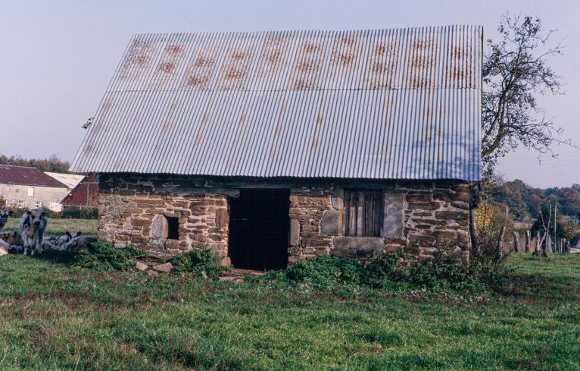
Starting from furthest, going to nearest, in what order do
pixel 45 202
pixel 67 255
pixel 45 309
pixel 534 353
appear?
pixel 45 202
pixel 67 255
pixel 45 309
pixel 534 353

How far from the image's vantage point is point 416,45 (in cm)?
1507

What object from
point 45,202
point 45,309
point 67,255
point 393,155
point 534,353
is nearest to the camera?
point 534,353

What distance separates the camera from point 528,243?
28.0 m

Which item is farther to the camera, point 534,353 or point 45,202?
point 45,202

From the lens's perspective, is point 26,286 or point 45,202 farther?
point 45,202

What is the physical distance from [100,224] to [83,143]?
2.28 metres

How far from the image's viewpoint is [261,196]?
16344 mm

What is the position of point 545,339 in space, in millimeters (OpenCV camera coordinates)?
(3422, 2058, 7387)

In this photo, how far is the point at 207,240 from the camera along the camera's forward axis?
13281 mm

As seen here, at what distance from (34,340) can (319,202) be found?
747cm

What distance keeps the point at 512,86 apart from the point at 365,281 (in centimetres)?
952

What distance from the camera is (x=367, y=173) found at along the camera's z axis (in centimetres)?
1220

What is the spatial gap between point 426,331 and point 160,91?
1056cm

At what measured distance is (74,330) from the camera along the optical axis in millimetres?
6703

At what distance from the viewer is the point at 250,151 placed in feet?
43.8

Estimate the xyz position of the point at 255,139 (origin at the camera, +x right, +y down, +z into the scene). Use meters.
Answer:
(-0.85, -1.14, 13.67)

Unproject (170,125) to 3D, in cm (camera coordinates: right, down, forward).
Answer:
(-313, -157, 1446)

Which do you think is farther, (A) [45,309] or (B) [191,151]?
(B) [191,151]

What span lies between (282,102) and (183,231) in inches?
166

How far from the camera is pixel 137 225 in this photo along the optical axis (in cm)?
1366

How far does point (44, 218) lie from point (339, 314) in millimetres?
10888

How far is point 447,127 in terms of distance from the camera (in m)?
12.8
